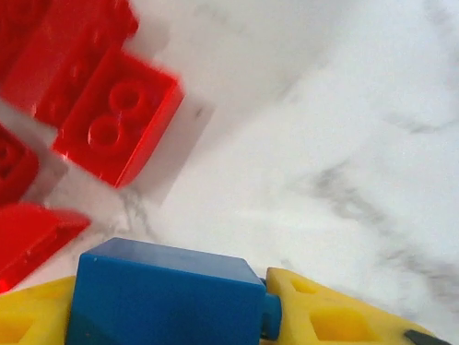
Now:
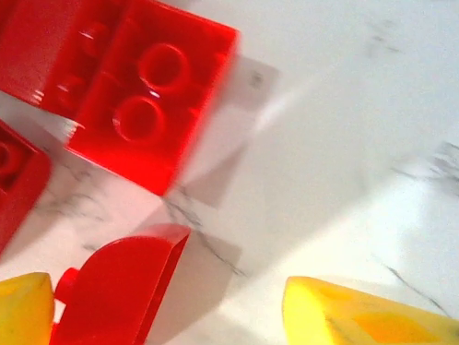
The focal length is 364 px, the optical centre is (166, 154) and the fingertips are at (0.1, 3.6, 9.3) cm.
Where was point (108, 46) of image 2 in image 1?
[88, 80]
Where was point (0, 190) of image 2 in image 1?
out of view
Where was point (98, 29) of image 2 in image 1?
[82, 68]
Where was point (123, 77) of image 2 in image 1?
[96, 102]
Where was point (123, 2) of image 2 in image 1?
[101, 51]
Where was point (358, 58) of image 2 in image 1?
[272, 103]
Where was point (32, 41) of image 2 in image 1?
[35, 71]
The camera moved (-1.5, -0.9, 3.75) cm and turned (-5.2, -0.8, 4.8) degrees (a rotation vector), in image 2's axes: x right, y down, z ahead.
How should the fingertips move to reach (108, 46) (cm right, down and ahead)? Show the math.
In image 1: (88, 80)
Lens distortion: small
Corrected for the turn = (88, 80) rotated by (5.2, 0.8, -4.8) degrees = (84, 52)
Disparity in x = 84 - 108 = -24 px
Pixels from centre = 84 - 166 = -82 px
Depth = (focal length × move right - pixels from centre × move ahead) / disparity = (364 × (-1.5) - (-82) × 3.75) / (-24) = (-546 - (-307.5)) / (-24) = -238.5 / (-24) = 9.9 cm
Right of the camera = (x - centre x) × depth / focal length = (108 - 166) × 9.9 / 364 = -1.6 cm
Down from the camera = (y - centre y) × depth / focal length = (46 - 154) × 9.9 / 364 = -2.9 cm
From the fingertips = (right, down, depth) - fingertips = (-1.6, -2.9, 9.9) - (0.1, 3.6, 9.3) = (-1.7, -6.5, 0.6) cm
Between the fingers? no
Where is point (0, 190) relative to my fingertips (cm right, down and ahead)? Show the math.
In image 1: out of view, so can't triangulate
Depth by eye ≈ 10.6 cm
Right of the camera = (x - centre x) × depth / focal length = (0 - 166) × 10.6 / 364 = -4.8 cm
Down from the camera = (y - centre y) × depth / focal length = (190 - 154) × 10.6 / 364 = 1.0 cm
From the fingertips = (right, down, depth) - fingertips = (-4.8, 1.0, 10.6) - (0.1, 3.6, 9.3) = (-4.9, -2.6, 1.3) cm
Between the fingers? no
